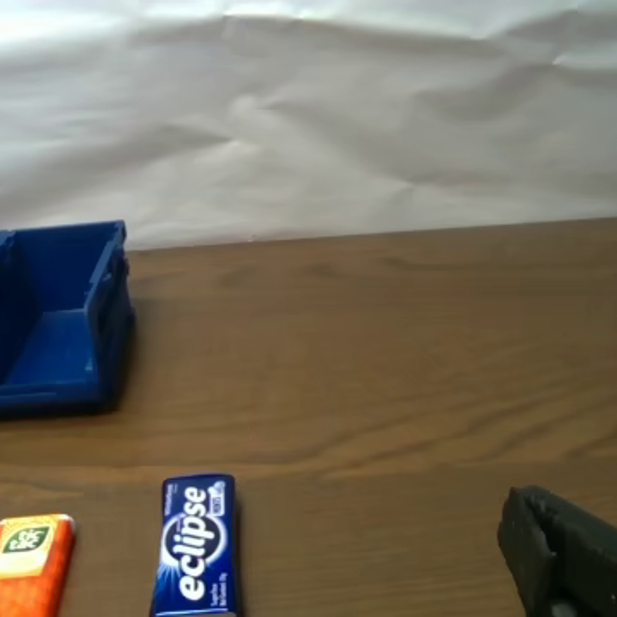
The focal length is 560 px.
Next target the orange box @ column 21, row 580: what gripper-frame move gets the fingertips there, in metres? Answer in JSON. Positive means right and down and forward.
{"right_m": -0.106, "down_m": 0.158, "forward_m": 0.094}
Please report the left/right offset of the blue pack @ column 197, row 568 from the gripper. Use metres. Answer in JSON. Use signs: + is right.
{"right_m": -0.023}
How much reach is still needed along the approach axis to get level with the blue pack @ column 197, row 568, in metres? Answer in JSON.
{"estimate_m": 0.094}
For the hand to aim right at the blue pack @ column 197, row 568, up or down according to its camera? Answer in JSON.
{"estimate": "down"}
